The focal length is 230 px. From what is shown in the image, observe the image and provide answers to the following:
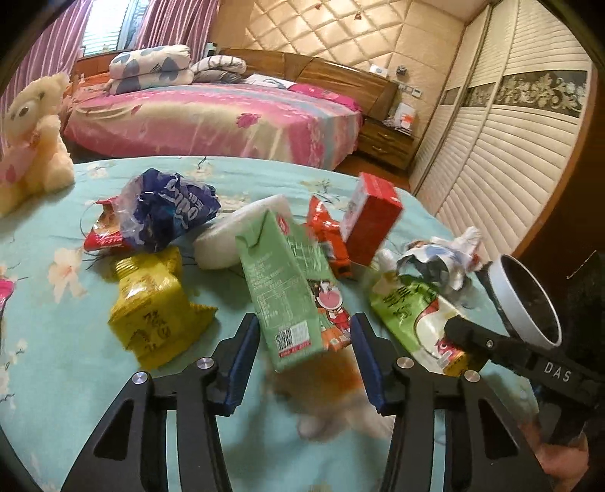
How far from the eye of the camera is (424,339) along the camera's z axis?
0.158m

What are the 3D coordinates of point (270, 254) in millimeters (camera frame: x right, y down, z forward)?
(-21, -3, 142)

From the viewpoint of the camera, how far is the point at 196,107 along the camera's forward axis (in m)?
0.592

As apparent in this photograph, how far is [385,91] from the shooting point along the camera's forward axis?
1681 mm

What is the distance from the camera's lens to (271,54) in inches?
67.88

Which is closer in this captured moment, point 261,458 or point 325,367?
point 261,458

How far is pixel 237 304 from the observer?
174 millimetres

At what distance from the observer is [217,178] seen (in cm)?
29.7

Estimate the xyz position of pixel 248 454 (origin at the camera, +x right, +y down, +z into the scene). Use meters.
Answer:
(-0.034, 0.112, 0.101)

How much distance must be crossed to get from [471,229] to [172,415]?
1.126ft

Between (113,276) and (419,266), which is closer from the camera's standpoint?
(113,276)

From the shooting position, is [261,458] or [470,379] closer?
[470,379]

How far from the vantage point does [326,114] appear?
36.36 inches

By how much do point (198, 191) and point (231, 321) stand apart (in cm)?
10.4

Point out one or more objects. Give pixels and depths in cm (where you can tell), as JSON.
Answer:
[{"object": "tilted green drink carton", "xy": [287, 288], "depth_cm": 12.9}, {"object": "yellow snack bag", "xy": [155, 310], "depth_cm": 11.1}, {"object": "teddy bear", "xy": [34, 140]}, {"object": "blue wrapper", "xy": [170, 208], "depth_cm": 14.5}, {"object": "teal floral bedspread", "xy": [57, 341]}, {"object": "pink bed", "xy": [212, 117], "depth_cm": 57.9}]

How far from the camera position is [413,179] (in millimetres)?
1840

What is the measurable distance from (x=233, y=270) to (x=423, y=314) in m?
0.160

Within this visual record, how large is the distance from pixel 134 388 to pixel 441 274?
0.261m
